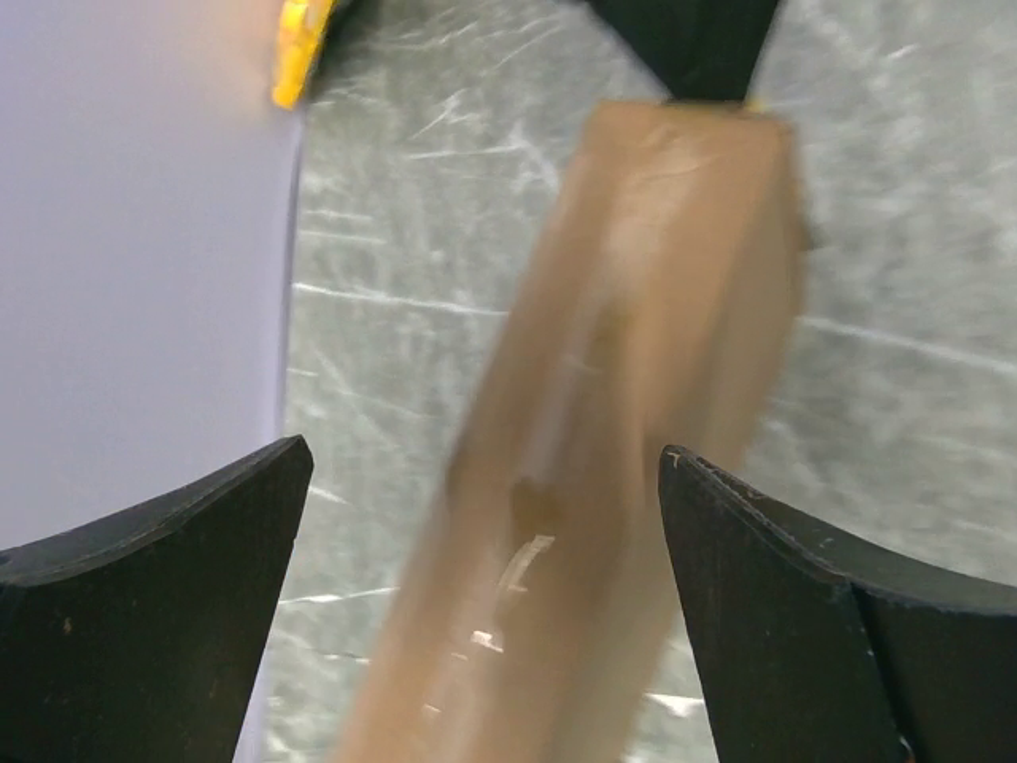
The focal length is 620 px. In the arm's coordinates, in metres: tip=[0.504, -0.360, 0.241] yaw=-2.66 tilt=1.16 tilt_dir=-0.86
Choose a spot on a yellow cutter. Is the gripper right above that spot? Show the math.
Yellow cutter: pixel (294, 48)
Where the gripper would land: (532, 469)
Offset right in the picture ≈ -0.242 m
Offset up in the picture ≈ 0.321 m
Picture right, in the arm's axes = (cos(yaw), sin(yaw)) = (cos(-2.66), sin(-2.66)) = (-0.886, -0.463)
Picture up, in the arm's axes = (-sin(yaw), cos(yaw)) = (0.463, -0.886)
Move = offset right × picture right + offset up × picture up = -0.242 × (-0.886, -0.463) + 0.321 × (0.463, -0.886) = (0.363, -0.172) m
Goal = tip + move = (0.504, -0.360) + (0.363, -0.172) = (0.867, -0.532) m
Distance to move = √(0.363² + (-0.172)²) = 0.402 m
Lined up (within 0.02 m)? 0.402 ≥ 0.02, so no
